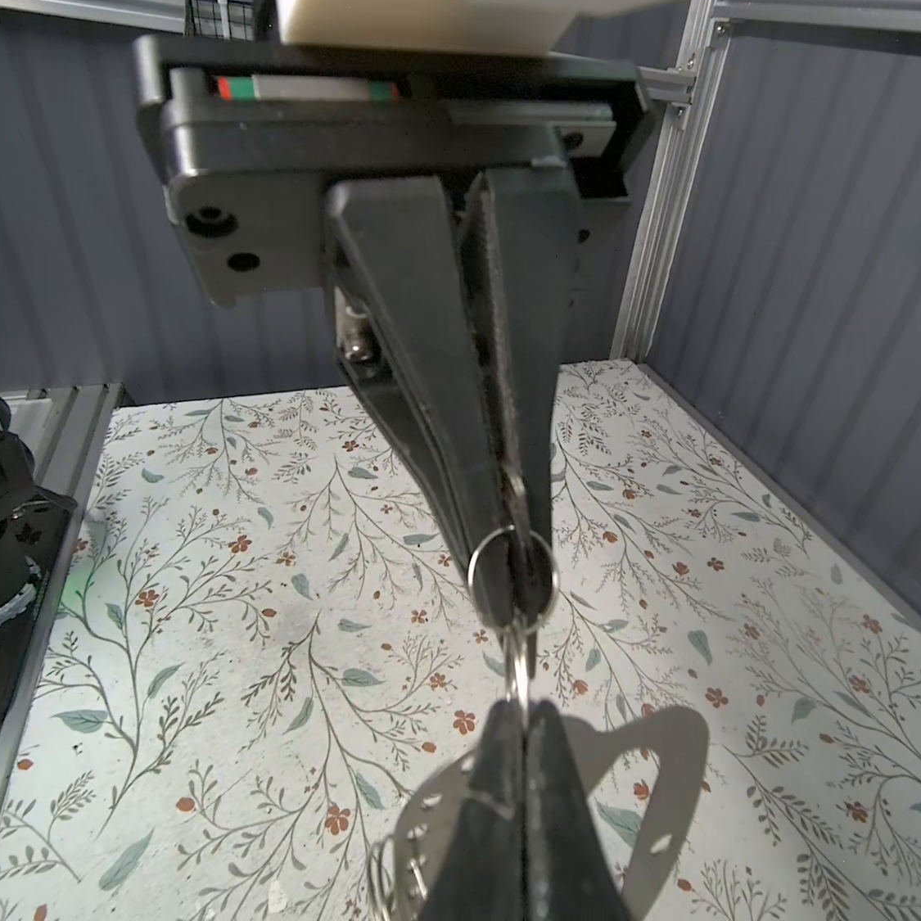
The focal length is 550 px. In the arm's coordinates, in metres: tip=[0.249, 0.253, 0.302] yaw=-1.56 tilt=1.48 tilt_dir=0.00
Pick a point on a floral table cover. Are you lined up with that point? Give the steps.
Floral table cover: at (273, 660)
Where the gripper would land if lowered vertically: below the picture
Gap right in the picture: about -0.143 m
Gap up in the picture: about 0.211 m
Picture right, in the arm's axes = (cos(yaw), sin(yaw)) = (cos(-1.56), sin(-1.56)) = (0.011, -1.000)
Picture up, in the arm's axes = (-sin(yaw), cos(yaw)) = (1.000, 0.011)
Move = gap right * picture right + gap up * picture up = -0.143 * (0.011, -1.000) + 0.211 * (1.000, 0.011) = (0.209, 0.145) m
Goal = tip + move = (0.249, 0.253) + (0.209, 0.145) = (0.458, 0.398) m
Distance to move = sqrt(0.209^2 + 0.145^2) = 0.254 m
Lined up (within 0.02 m)? 0.254 >= 0.02, so no
